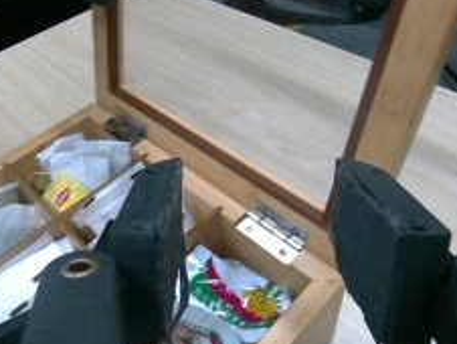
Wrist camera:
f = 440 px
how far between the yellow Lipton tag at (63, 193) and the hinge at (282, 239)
15.0 centimeters
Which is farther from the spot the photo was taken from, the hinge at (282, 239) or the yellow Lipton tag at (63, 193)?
the yellow Lipton tag
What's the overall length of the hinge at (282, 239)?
3.7 centimeters
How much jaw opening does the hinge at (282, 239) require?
1.8 centimeters
